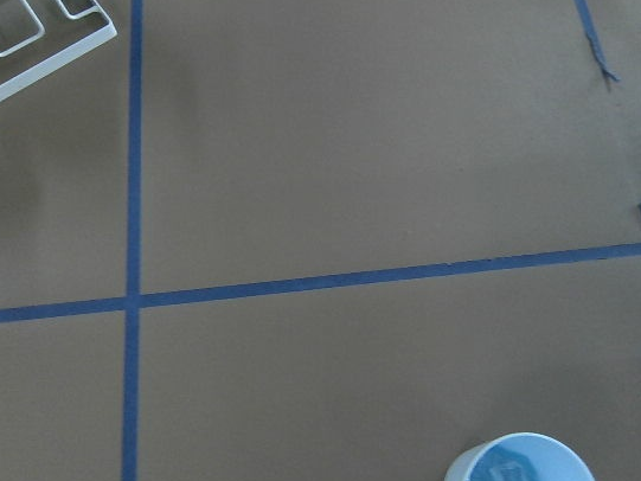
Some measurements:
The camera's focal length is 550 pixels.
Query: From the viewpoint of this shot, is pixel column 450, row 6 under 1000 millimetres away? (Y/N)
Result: Y.
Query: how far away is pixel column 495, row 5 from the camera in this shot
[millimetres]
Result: 497 millimetres.
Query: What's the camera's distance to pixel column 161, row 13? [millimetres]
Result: 487 millimetres.
